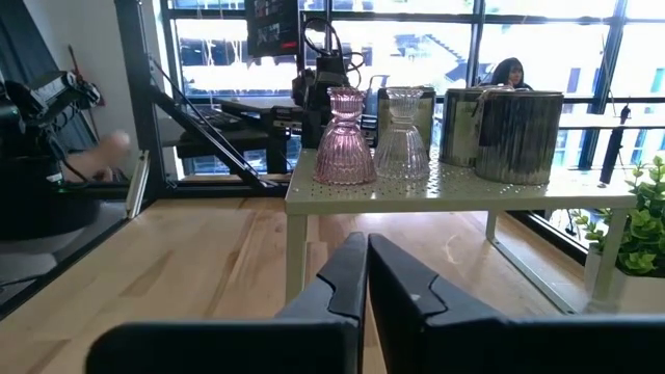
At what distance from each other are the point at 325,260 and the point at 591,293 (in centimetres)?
33.1

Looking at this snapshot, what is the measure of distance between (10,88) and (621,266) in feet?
3.276

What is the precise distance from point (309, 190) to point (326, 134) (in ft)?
0.242

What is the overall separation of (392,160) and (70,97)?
772 millimetres

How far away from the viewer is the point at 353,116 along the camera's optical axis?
1.166 feet

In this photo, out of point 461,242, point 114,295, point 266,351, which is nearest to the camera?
point 266,351

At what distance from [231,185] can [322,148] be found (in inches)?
19.42

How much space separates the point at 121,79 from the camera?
2061mm

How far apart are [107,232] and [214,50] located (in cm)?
302.9

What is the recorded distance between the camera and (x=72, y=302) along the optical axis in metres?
0.394

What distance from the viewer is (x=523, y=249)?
1.743 feet

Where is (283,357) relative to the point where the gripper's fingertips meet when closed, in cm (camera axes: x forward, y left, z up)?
(-7.4, 1.6, 0.0)

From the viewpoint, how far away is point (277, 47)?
4.416ft

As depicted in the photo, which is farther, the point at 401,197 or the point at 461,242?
the point at 461,242

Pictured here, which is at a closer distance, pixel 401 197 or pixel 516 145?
pixel 401 197

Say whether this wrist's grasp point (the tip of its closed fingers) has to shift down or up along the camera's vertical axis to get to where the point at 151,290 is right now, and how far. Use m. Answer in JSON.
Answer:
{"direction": "down", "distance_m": 0.111}

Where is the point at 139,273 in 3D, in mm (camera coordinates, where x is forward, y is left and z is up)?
(456, 273, -118)

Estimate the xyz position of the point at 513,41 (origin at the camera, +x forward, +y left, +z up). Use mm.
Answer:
(3641, -1901, 1594)

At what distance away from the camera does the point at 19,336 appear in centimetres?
34.3

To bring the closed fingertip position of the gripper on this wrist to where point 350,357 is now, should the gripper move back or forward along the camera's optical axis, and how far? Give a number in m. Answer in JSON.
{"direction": "back", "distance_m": 0.072}

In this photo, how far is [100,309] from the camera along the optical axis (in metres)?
0.385

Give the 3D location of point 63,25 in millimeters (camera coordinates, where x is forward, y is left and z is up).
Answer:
(1924, 1592, 934)

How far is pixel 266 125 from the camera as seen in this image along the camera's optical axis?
1.229m

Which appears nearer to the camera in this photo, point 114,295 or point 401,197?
point 401,197

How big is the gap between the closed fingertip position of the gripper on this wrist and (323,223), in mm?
516

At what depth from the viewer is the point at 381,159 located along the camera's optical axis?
0.380 m

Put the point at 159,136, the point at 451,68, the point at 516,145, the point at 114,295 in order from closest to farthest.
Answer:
the point at 516,145 → the point at 114,295 → the point at 159,136 → the point at 451,68
